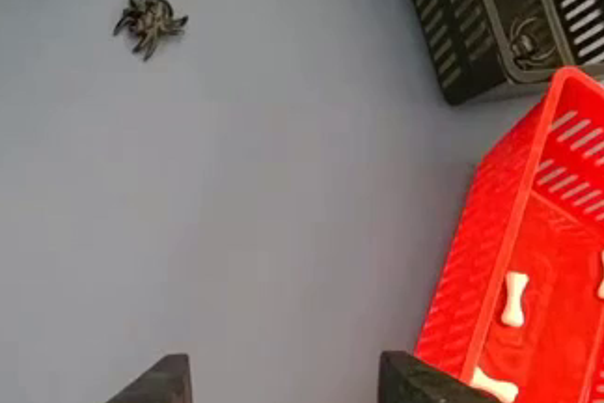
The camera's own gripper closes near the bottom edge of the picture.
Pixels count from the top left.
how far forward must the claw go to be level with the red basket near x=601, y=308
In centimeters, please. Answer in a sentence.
The approach-axis offset between the TCP and the red basket near x=601, y=308 is 16.8 centimeters.
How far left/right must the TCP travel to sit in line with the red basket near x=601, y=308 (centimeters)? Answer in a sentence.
I need to move sideways to line up with the red basket near x=601, y=308, and the move is 16.7 centimeters right.
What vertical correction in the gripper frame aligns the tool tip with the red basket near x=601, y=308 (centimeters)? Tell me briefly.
Shift 5.5 centimeters down.
